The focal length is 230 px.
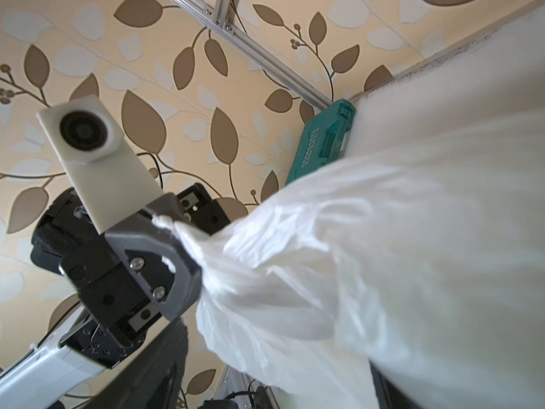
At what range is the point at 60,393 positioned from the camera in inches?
9.69

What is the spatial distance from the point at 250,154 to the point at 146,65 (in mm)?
344

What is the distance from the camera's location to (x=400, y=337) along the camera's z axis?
98 millimetres

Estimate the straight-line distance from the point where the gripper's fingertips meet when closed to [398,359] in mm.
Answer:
45

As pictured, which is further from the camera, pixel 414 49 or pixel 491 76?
pixel 414 49

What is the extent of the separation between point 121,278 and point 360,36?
593mm

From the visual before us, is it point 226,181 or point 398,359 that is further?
point 226,181

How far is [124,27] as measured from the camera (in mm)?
569

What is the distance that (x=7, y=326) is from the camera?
0.52 metres

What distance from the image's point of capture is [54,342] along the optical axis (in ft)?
0.77

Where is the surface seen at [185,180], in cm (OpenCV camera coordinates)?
(-24.3, -6.4, 64.0)

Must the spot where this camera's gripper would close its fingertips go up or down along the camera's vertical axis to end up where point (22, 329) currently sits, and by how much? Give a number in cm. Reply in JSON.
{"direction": "down", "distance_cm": 21.9}

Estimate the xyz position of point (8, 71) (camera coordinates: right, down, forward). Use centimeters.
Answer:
(-57.8, -27.1, 49.7)

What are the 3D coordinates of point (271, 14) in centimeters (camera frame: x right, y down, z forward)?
(-0.3, -43.1, 54.9)

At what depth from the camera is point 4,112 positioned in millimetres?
497

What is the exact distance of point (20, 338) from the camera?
535 mm

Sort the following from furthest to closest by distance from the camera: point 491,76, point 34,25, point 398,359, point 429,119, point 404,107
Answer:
point 34,25
point 404,107
point 429,119
point 491,76
point 398,359

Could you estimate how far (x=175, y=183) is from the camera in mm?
631

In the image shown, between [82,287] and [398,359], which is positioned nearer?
[398,359]

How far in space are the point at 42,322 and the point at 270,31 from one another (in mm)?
873

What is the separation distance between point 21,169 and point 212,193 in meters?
0.42

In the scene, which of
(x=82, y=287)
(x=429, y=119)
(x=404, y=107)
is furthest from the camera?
(x=404, y=107)

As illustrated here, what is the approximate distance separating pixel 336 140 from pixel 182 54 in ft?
1.55

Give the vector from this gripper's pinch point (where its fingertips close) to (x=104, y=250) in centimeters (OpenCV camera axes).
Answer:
(-10.7, -2.2, 4.9)

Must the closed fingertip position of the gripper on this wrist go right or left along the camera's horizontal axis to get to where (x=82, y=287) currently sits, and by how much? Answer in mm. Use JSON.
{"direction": "left", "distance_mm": 119}

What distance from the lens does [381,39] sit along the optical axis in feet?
1.56

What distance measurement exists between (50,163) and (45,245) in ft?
1.59
